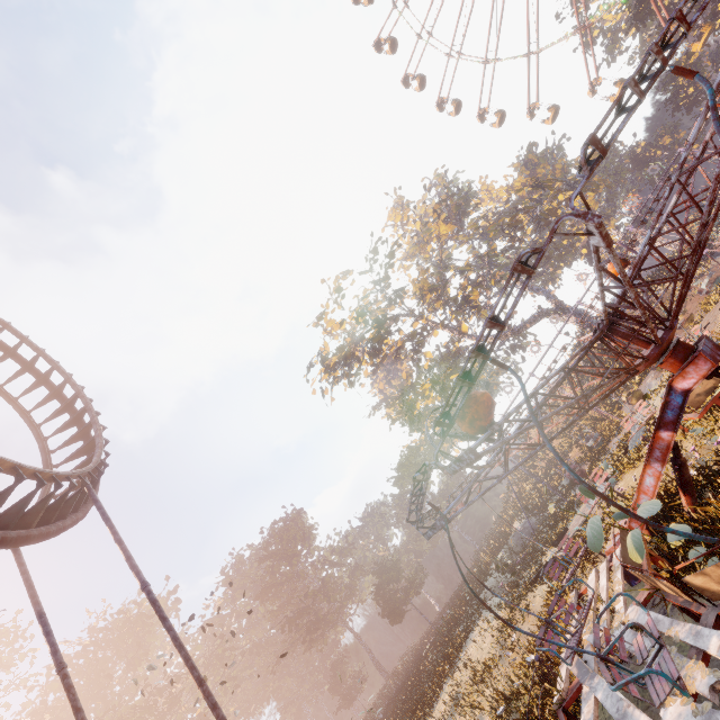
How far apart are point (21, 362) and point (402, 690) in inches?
1346

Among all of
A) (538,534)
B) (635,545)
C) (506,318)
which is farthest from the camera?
(538,534)

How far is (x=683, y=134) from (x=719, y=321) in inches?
1994

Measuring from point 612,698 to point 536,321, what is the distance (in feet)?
122

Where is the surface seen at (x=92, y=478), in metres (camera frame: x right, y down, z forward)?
(-8.18, 3.63, 11.02)

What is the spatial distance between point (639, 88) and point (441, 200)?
50473 mm

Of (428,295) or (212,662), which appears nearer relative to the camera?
(428,295)

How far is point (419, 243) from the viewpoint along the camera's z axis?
3950 centimetres

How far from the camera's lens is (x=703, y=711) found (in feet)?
11.3

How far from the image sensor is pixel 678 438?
1080 centimetres

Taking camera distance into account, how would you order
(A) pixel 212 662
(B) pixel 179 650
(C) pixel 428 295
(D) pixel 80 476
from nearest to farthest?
1. (B) pixel 179 650
2. (D) pixel 80 476
3. (C) pixel 428 295
4. (A) pixel 212 662

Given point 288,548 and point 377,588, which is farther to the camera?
point 288,548

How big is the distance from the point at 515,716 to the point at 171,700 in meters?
53.2

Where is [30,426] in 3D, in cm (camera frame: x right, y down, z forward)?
(-1318, 268, 1442)

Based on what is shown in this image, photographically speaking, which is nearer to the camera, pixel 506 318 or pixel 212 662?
pixel 506 318

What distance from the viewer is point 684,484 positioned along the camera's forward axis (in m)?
6.95

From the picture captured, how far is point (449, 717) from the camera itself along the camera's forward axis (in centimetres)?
1340

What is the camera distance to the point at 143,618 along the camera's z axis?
171 ft

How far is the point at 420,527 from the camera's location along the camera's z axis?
5.67 m

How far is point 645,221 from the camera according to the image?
9375 mm

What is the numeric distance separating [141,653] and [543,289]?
7132cm

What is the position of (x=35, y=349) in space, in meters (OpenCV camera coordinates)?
(-13.60, -0.45, 15.09)

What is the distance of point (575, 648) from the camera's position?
12.8 feet
